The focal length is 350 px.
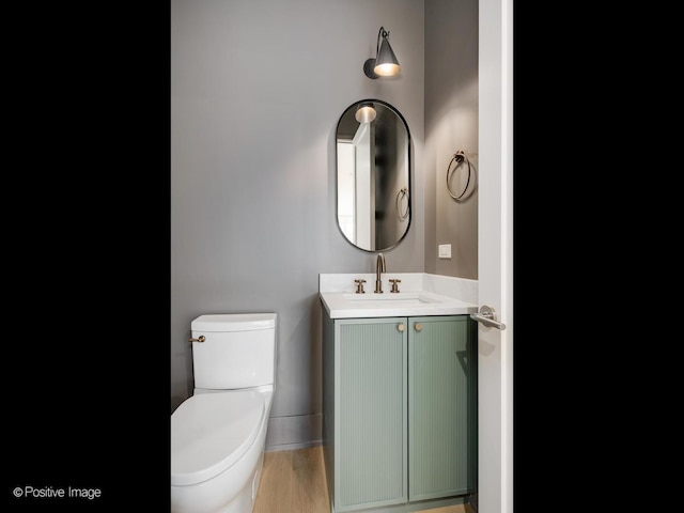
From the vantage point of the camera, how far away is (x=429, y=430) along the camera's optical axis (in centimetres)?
126

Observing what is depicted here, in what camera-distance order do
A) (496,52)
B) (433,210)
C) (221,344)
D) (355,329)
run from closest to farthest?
(496,52)
(355,329)
(221,344)
(433,210)

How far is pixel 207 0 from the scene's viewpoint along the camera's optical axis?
168cm

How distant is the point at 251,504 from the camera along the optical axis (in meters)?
1.29

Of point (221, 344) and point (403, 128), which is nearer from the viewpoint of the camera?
point (221, 344)

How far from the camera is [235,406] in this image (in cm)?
128

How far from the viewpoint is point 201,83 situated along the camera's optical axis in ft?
5.53

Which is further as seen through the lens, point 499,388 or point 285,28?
point 285,28

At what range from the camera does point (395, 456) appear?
1.25m

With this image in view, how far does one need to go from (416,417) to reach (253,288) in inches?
36.9

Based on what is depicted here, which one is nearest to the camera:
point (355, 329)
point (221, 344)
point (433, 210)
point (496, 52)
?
point (496, 52)

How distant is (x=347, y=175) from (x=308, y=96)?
44cm

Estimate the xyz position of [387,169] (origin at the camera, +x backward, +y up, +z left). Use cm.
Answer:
(-184, 46, -24)

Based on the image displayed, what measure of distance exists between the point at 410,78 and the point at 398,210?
0.70 m

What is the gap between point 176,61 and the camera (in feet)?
5.46

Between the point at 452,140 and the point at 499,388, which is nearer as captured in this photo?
the point at 499,388

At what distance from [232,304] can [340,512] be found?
38.3 inches

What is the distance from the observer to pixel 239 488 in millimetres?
1037

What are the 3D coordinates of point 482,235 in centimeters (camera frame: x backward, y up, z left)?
(-107, 6, -43)

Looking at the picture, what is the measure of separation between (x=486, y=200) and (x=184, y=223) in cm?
135

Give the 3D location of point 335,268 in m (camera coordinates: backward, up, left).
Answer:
(-1.78, -0.06, 0.04)

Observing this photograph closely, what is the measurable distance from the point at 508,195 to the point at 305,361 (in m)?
1.24

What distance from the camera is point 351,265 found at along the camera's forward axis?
70.7 inches
